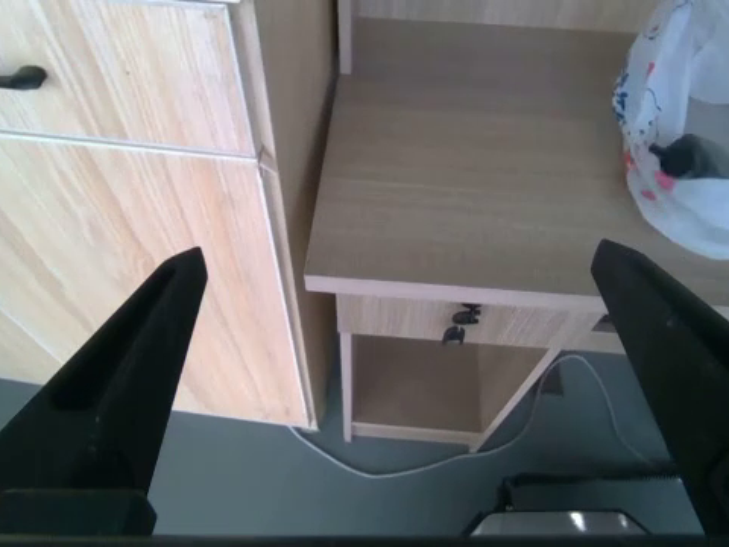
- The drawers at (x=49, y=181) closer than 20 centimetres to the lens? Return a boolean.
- false
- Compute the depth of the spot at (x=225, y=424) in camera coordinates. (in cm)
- 107.5 centimetres
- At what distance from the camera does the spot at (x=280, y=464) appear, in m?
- 1.030 metres
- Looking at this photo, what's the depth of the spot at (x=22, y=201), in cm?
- 49.1 centimetres
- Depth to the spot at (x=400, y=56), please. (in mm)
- 681 millimetres
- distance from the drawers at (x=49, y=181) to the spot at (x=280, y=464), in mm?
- 752 millimetres
